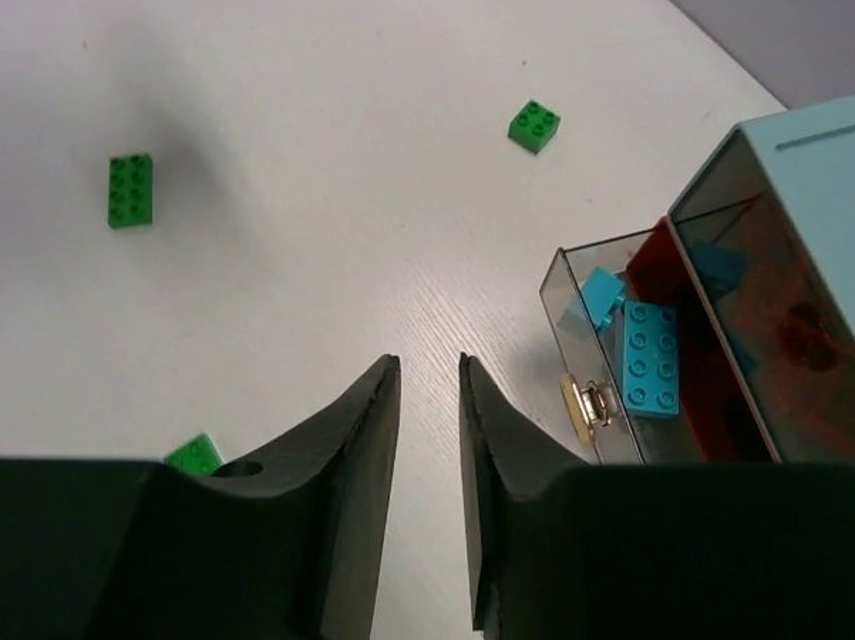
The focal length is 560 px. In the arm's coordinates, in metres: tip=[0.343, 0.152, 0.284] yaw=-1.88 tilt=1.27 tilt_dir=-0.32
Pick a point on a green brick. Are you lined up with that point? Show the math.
Green brick: pixel (535, 124)
Where the gripper would land if lowered vertically: (430, 470)
Error right in the image ≈ 0.083 m
Error up in the image ≈ 0.280 m
Image right, in the arm's axes = (cos(yaw), sin(yaw)) = (cos(-1.88), sin(-1.88)) = (-0.304, -0.953)
Image up, in the arm's axes = (-sin(yaw), cos(yaw)) = (0.953, -0.304)
Move = error right × image right + error up × image up = 0.083 × (-0.304, -0.953) + 0.280 × (0.953, -0.304) = (0.242, -0.164) m
Goal = tip + move = (0.343, 0.152) + (0.242, -0.164) = (0.585, -0.012) m
Distance to move = √(0.242² + (-0.164)²) = 0.292 m
Lined up (within 0.02 m)? 0.292 ≥ 0.02, so no
